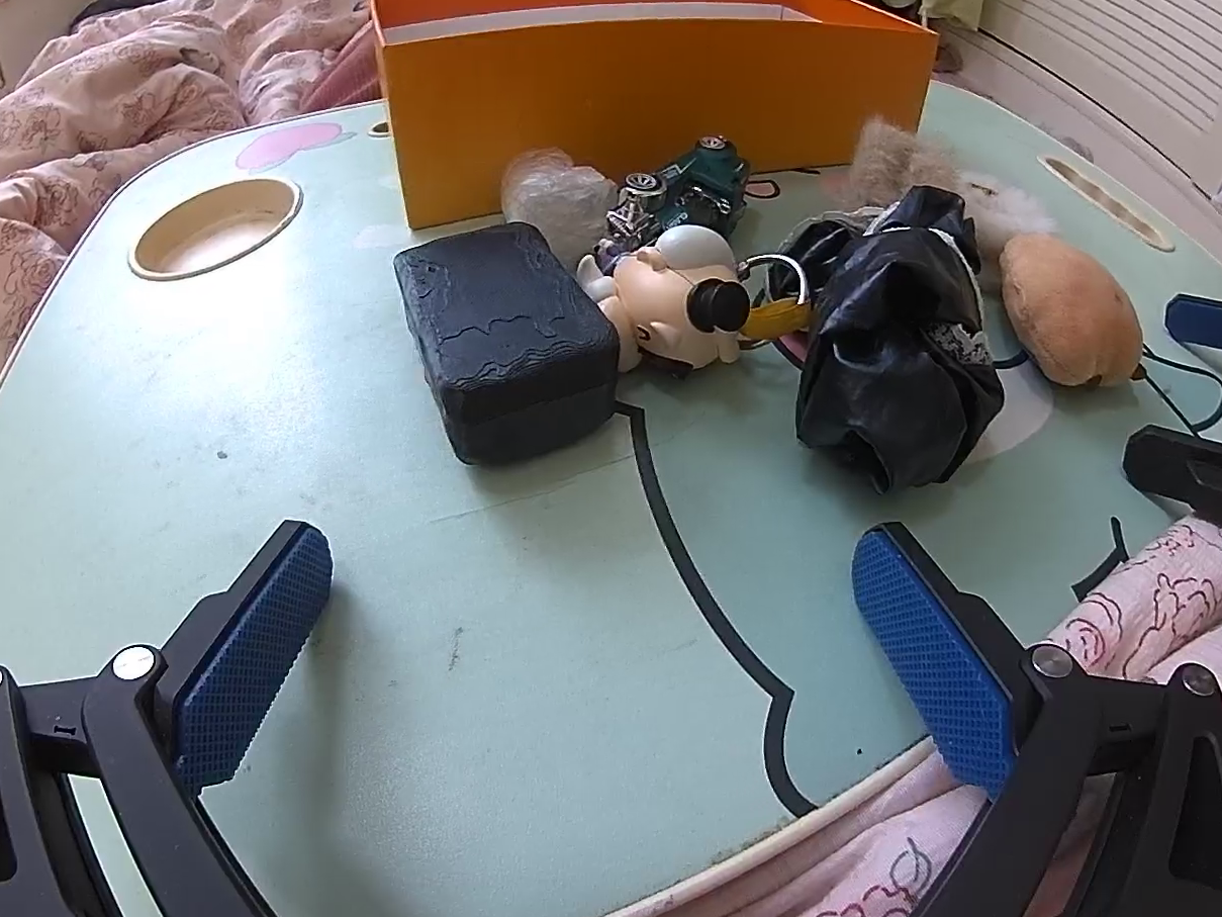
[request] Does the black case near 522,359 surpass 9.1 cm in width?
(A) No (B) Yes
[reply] A
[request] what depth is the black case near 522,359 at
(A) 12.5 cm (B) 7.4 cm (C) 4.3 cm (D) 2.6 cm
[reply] A
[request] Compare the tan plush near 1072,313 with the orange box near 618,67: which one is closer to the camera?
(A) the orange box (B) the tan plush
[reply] B
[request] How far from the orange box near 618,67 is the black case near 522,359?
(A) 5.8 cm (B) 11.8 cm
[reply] B
